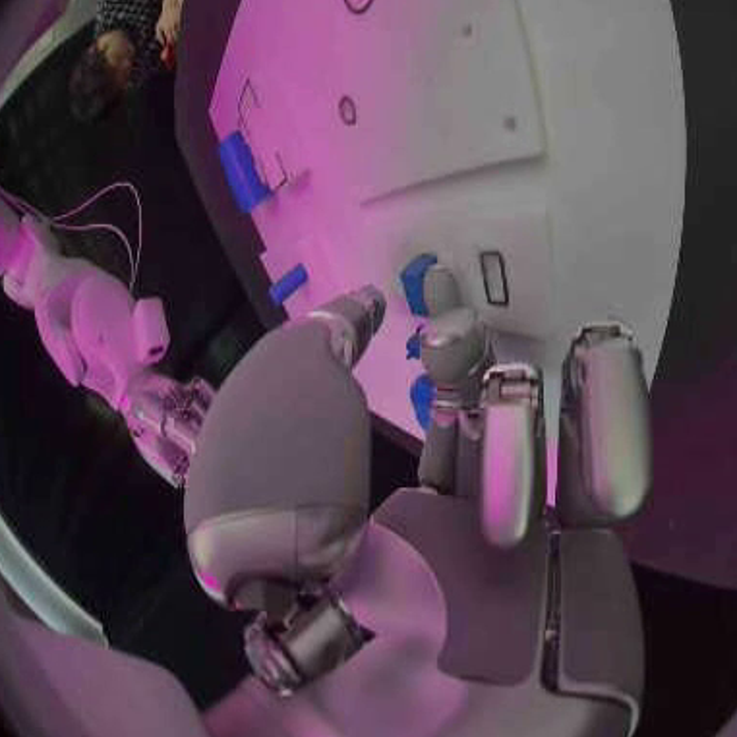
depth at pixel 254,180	20.6 centimeters
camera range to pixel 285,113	14.5 centimeters
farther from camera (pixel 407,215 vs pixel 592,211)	Pixel 407,215
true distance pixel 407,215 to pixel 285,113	11.2 centimeters
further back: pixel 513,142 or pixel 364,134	Pixel 364,134
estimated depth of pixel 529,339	11.8 centimeters
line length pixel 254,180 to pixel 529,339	24.4 centimeters
